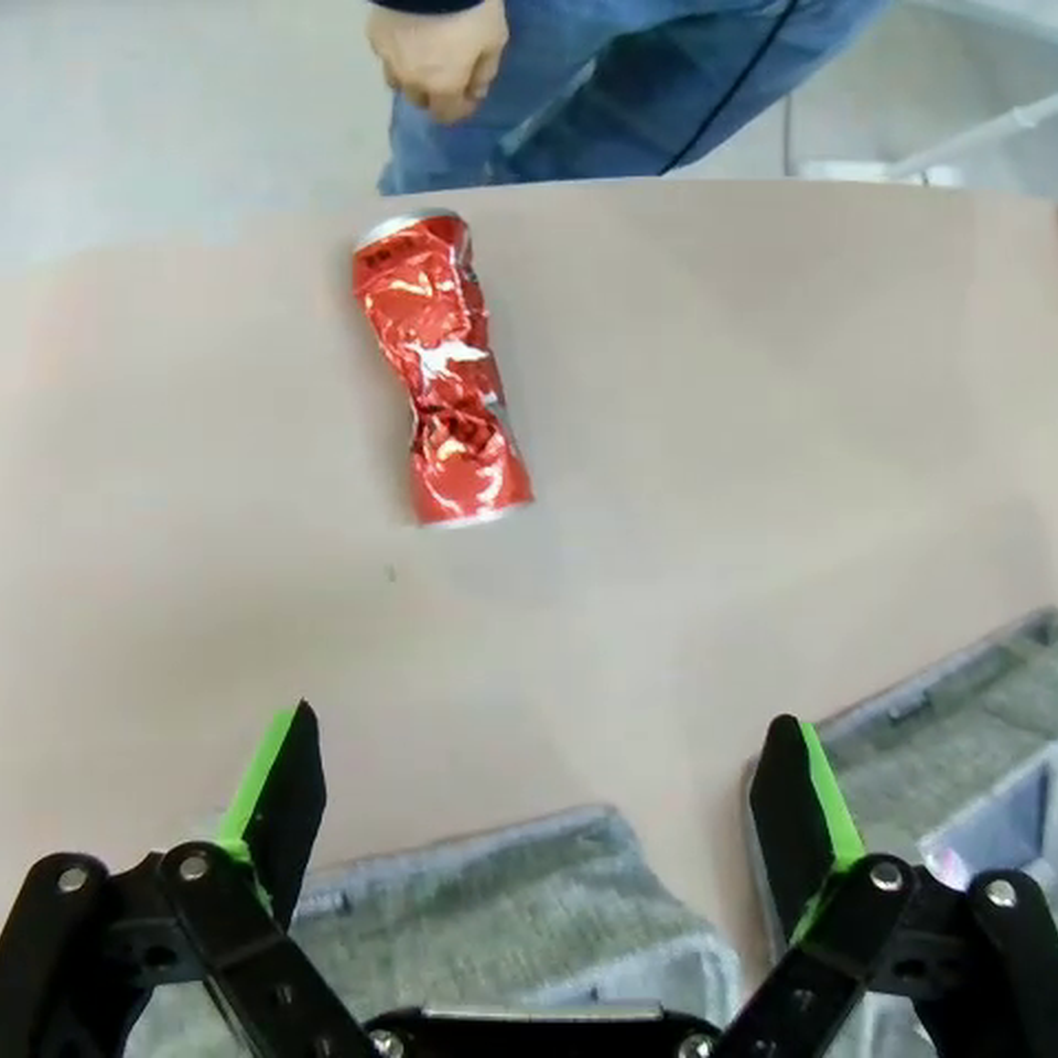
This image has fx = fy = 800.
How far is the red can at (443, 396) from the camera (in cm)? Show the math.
True size ≈ 12.8 cm
Edge pixels: (400, 219), (474, 521)
Size in pixels = √((474 - 400)² + (521 - 219)²) = 311 px
Depth = focal length × true size / size in pixels = 800 × 12.8 / 311 = 32.9 cm
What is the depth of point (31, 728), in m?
0.326
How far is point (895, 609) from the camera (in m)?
0.422
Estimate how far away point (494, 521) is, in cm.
36.9
